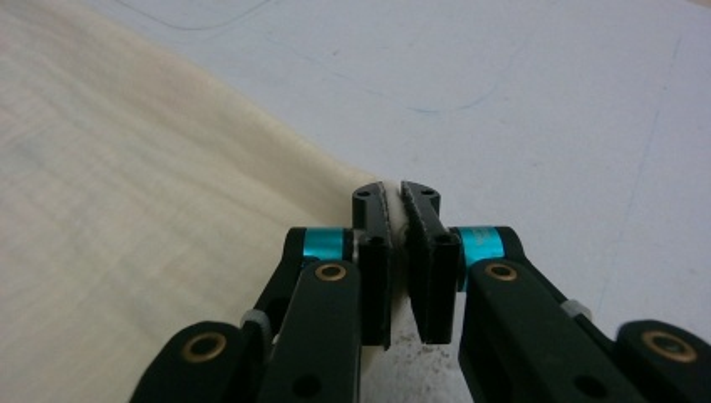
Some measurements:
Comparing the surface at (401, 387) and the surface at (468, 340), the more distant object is the surface at (401, 387).
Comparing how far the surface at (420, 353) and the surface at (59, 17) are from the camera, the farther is the surface at (59, 17).
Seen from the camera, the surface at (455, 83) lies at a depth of 17.6 centimetres.
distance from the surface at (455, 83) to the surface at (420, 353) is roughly 12.6 centimetres
